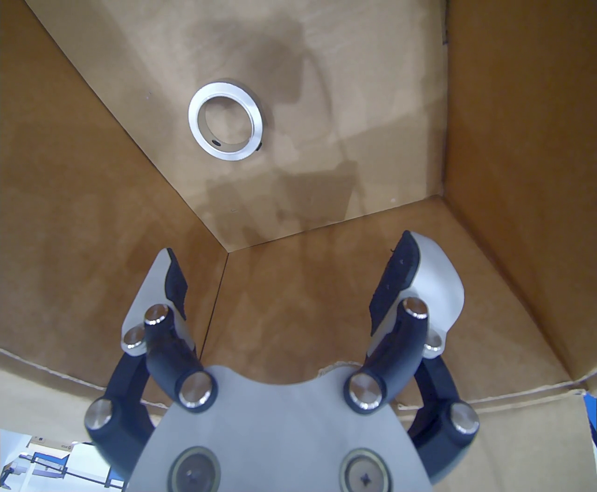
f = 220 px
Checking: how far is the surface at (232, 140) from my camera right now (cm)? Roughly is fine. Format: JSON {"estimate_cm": 16}
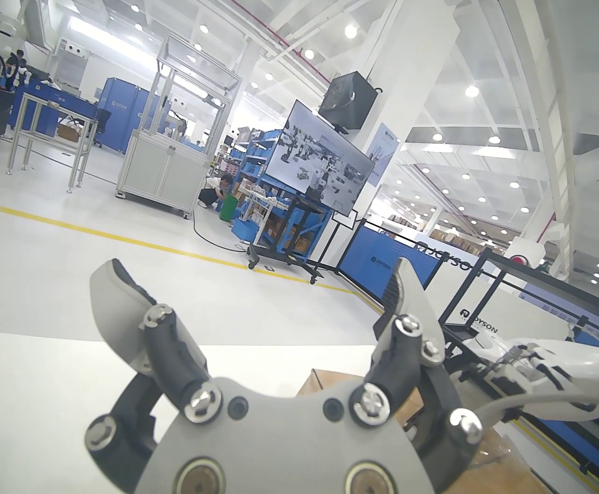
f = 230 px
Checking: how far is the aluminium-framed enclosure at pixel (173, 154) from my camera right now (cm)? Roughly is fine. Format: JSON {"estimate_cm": 298}
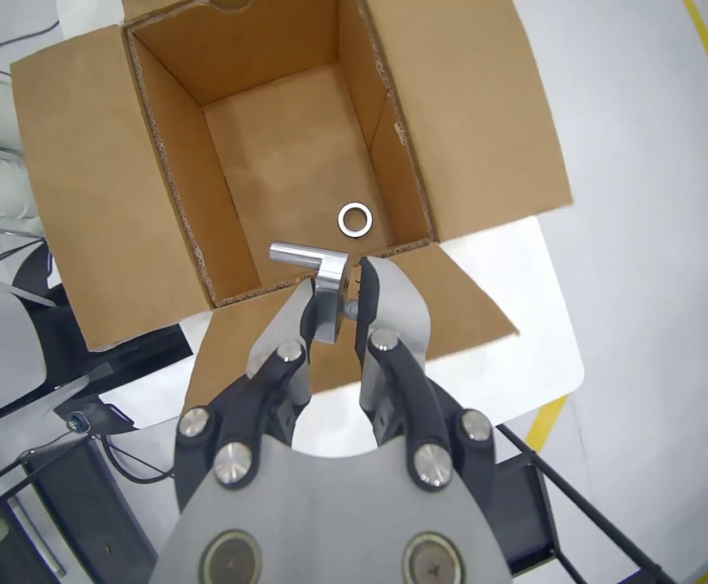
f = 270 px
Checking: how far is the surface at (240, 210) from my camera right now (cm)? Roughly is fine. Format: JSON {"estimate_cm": 40}
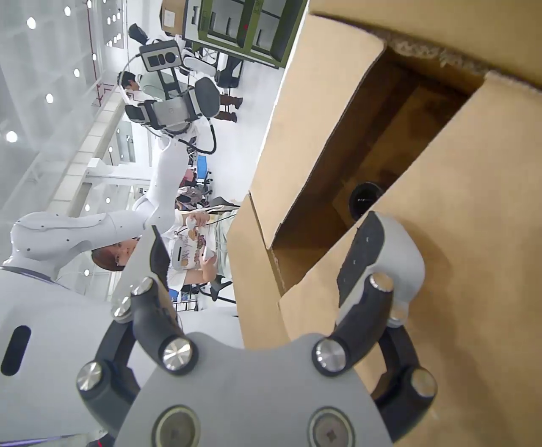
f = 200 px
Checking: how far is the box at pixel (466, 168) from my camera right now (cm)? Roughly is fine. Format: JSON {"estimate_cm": 8}
